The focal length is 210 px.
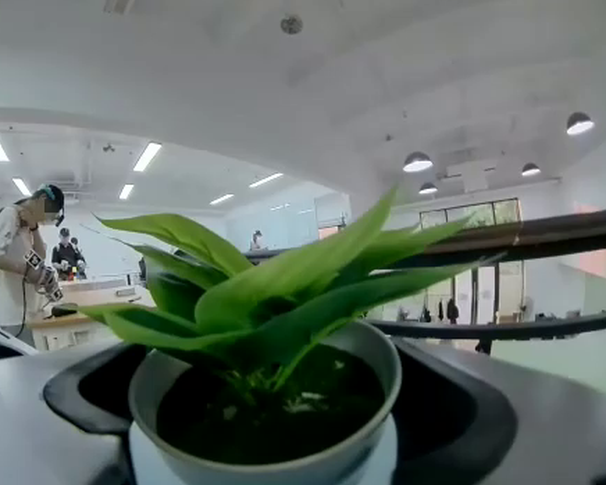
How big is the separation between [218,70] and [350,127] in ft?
9.687

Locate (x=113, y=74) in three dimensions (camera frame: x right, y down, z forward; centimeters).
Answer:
(-159.1, -152.5, 106.8)

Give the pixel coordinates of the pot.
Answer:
[264,452]

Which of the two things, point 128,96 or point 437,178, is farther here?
point 437,178

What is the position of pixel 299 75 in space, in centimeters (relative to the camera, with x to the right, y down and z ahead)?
(4.0, -259.8, 278.7)

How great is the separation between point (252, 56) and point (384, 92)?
7.647 ft

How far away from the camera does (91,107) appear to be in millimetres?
998

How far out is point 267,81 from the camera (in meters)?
2.576

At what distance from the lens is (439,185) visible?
568.1 centimetres

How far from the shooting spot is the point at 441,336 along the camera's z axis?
1.462ft

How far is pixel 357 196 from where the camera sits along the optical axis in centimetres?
572.8

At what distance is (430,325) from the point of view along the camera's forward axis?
1.566 feet

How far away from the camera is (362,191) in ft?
18.269

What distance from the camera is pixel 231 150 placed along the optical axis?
2310 millimetres

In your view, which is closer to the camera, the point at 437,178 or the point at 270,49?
the point at 270,49

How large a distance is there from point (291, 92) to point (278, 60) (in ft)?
1.944

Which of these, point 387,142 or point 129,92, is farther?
point 387,142

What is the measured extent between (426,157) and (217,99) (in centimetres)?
330.1
